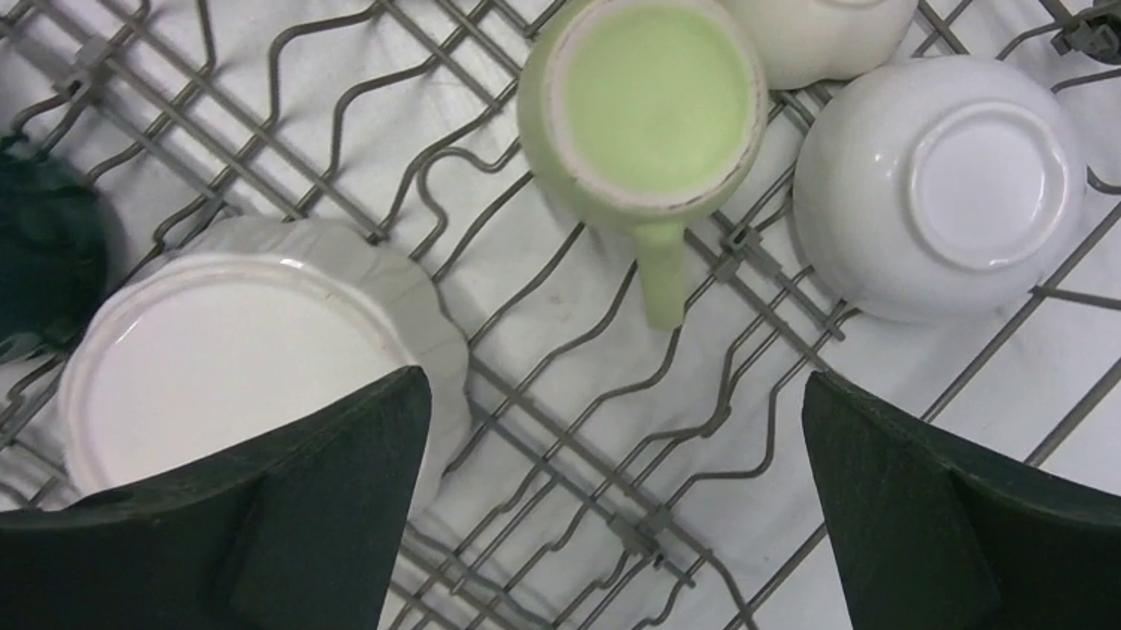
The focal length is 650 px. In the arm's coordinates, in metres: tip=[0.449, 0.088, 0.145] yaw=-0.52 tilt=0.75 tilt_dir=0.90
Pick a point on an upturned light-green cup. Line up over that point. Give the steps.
Upturned light-green cup: at (644, 99)
Going straight down, the gripper lands at: (575, 309)
Offset right in the image: about 0.011 m
Offset up in the image: about 0.067 m
Image right, in the arm's axes = (cos(yaw), sin(yaw)) = (cos(-0.52), sin(-0.52)) = (0.868, -0.497)
Image up, in the arm's axes = (-sin(yaw), cos(yaw)) = (0.497, 0.868)
Move = offset right * image right + offset up * image up = 0.011 * (0.868, -0.497) + 0.067 * (0.497, 0.868) = (0.043, 0.053) m
Goal = tip + move = (0.449, 0.088) + (0.043, 0.053) = (0.492, 0.141) m
Length of the move = sqrt(0.043^2 + 0.053^2) = 0.068 m
Lined up before moving (within 0.02 m)? 0.068 >= 0.02, so no
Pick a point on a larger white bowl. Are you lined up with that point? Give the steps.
Larger white bowl: at (239, 352)
Going straight down, the gripper lands at: (575, 309)
Offset right in the image: about -0.115 m
Offset up in the image: about -0.006 m
Image right, in the arm's axes = (cos(yaw), sin(yaw)) = (cos(-0.52), sin(-0.52)) = (0.868, -0.497)
Image up, in the arm's axes = (-sin(yaw), cos(yaw)) = (0.497, 0.868)
Move = offset right * image right + offset up * image up = -0.115 * (0.868, -0.497) + (-0.006) * (0.497, 0.868) = (-0.103, 0.052) m
Goal = tip + move = (0.449, 0.088) + (-0.103, 0.052) = (0.346, 0.140) m
Length of the move = sqrt((-0.103)^2 + 0.052^2) = 0.115 m
Lined up (within 0.02 m)? 0.115 >= 0.02, so no
